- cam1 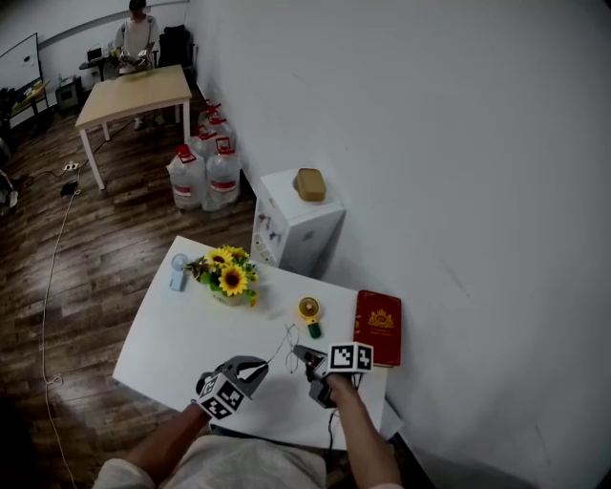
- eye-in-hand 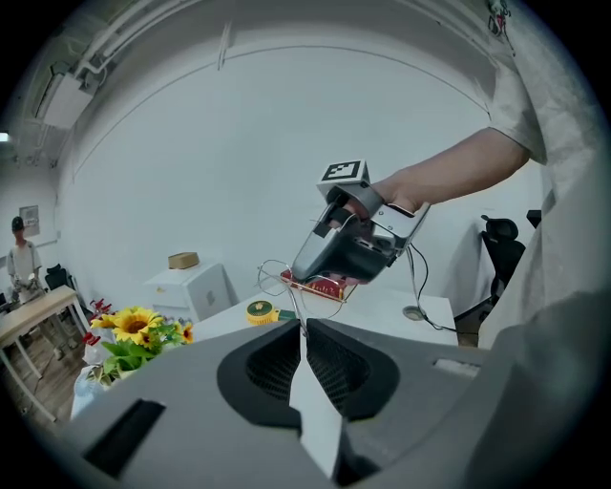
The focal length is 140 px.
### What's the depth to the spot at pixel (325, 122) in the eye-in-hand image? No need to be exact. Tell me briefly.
25 inches from the camera.

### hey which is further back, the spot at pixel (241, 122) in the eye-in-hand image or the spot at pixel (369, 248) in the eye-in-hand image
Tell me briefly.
the spot at pixel (241, 122) in the eye-in-hand image

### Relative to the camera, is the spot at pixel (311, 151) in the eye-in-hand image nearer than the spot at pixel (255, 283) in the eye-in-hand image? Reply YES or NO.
YES

